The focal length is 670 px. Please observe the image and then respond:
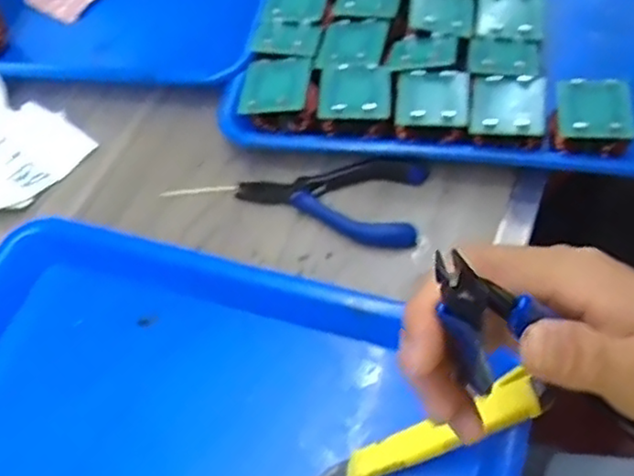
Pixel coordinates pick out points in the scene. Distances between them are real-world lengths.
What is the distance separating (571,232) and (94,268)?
0.51 meters

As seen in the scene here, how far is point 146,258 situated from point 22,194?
137mm

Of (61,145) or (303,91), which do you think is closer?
(303,91)

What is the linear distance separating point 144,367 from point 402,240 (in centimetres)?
17.7

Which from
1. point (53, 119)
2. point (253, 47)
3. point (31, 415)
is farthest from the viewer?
point (53, 119)

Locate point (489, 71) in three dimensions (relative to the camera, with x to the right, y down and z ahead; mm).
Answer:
(114, -110, 433)

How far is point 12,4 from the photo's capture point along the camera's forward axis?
24.69 inches

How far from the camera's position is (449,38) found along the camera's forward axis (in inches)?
18.56

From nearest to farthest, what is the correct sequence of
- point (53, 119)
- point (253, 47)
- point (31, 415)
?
1. point (31, 415)
2. point (253, 47)
3. point (53, 119)

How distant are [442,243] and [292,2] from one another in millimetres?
217

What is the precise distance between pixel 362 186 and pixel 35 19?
0.35 meters

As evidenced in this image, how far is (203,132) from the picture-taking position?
0.50 metres

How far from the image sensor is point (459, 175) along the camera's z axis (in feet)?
1.48

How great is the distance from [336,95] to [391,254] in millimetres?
111

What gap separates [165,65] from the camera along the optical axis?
0.56 metres

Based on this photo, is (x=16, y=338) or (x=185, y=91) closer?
(x=16, y=338)

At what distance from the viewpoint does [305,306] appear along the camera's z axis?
1.303 ft

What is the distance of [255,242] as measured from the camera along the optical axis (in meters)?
0.45

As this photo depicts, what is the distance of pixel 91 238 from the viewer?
434 mm

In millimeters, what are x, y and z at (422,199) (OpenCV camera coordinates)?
(70, -26, 444)

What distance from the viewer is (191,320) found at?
41.9 centimetres

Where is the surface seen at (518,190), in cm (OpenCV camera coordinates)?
(13.5, -3.1, 43.9)
